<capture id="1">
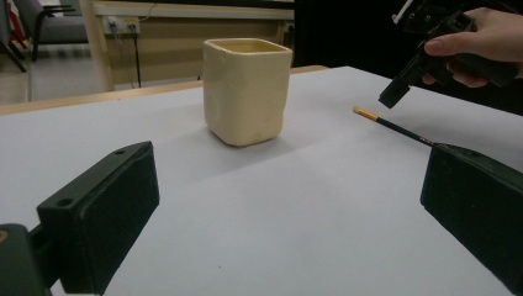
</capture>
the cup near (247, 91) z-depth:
28.3 cm.
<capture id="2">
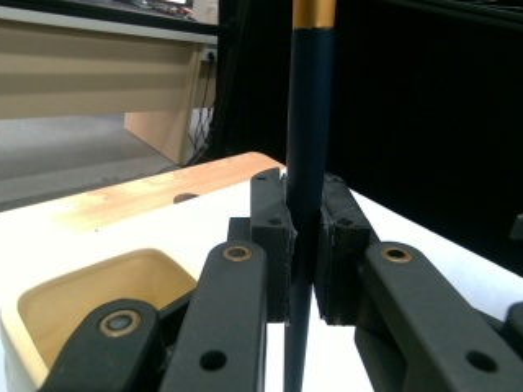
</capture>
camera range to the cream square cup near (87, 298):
18.3 cm.
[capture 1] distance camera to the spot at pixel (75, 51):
344.1 cm.
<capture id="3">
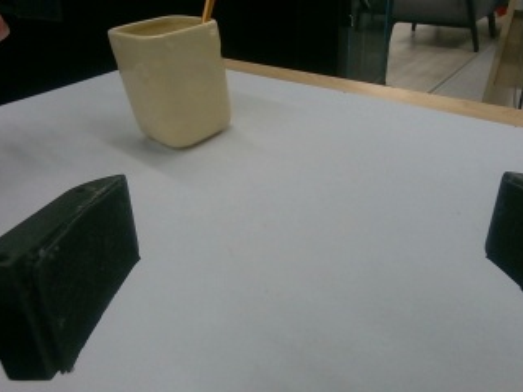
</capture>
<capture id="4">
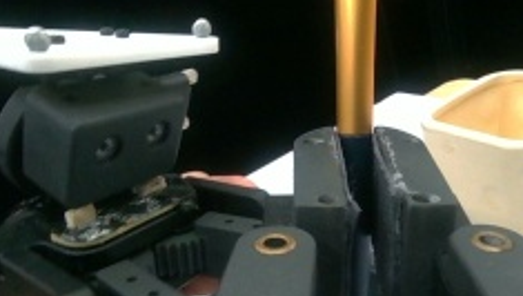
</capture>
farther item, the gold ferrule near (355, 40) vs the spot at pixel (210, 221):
The spot at pixel (210, 221).
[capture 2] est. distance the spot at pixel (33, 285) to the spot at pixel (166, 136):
199.1 cm.
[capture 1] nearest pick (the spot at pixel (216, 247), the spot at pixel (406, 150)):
The spot at pixel (216, 247).
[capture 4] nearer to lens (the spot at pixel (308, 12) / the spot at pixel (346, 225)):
The spot at pixel (346, 225).
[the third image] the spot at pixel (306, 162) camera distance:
33.0 cm.
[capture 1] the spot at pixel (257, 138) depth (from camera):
32.5 cm.
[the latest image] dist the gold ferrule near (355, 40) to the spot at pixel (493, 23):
141.6 cm.
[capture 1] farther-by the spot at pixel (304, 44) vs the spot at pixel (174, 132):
127.1 cm.
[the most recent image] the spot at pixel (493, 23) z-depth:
131.4 cm.
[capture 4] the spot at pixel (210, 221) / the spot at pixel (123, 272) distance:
3.9 cm.
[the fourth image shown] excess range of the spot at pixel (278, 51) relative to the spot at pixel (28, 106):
97.4 cm.
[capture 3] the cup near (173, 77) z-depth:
32.6 cm.
